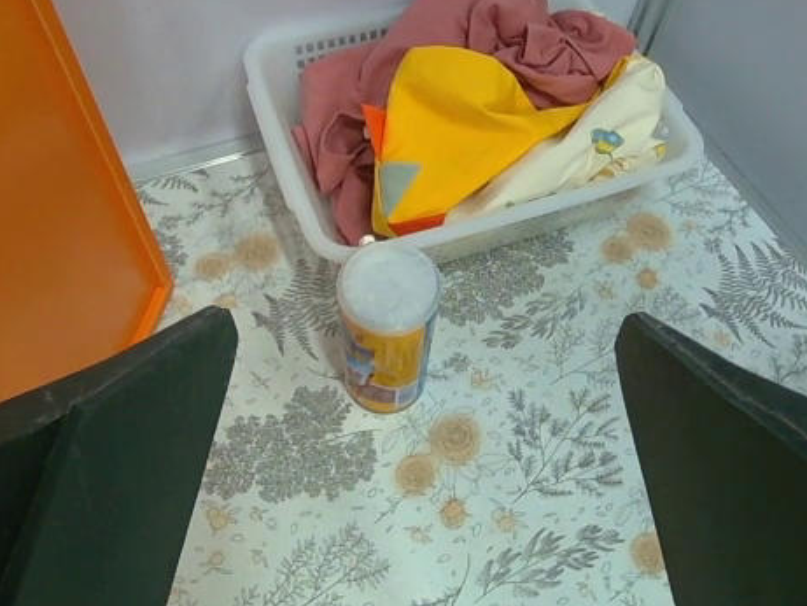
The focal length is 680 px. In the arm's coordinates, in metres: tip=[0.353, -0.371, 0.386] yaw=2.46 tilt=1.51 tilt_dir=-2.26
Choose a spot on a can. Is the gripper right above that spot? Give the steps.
Can: at (389, 284)
Where the gripper would land: (366, 601)
Gap right in the image ≈ 0.001 m
Gap up in the image ≈ 0.158 m
Image right, in the arm's axes = (cos(yaw), sin(yaw)) = (cos(2.46), sin(2.46)) = (-0.777, 0.630)
Image up, in the arm's axes = (-sin(yaw), cos(yaw)) = (-0.630, -0.777)
Move = gap right · image right + gap up · image up = 0.001 · (-0.777, 0.630) + 0.158 · (-0.630, -0.777) = (-0.100, -0.122) m
New position = tip + move = (0.353, -0.371) + (-0.100, -0.122) = (0.253, -0.493) m
Length of the move = √((-0.100)² + (-0.122)²) = 0.158 m
Lined up (within 0.02 m)? 0.158 ≥ 0.02, so no
